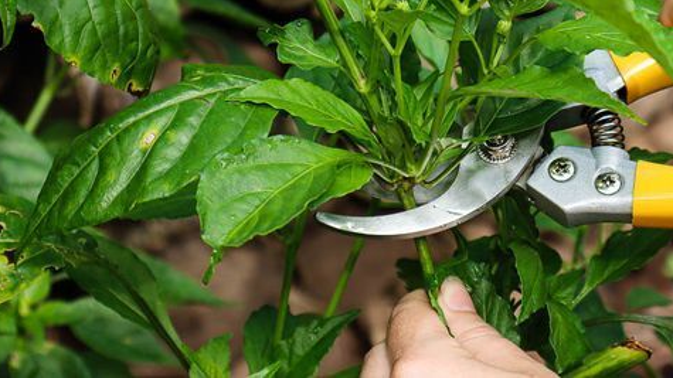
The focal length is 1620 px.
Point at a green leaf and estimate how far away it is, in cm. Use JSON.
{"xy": [149, 152], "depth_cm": 50.6}
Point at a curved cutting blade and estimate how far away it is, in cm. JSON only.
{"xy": [452, 203], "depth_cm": 53.1}
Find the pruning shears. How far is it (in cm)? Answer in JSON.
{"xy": [584, 173], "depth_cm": 54.6}
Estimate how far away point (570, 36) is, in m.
0.50
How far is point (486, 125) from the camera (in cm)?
52.8
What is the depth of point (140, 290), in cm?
60.9
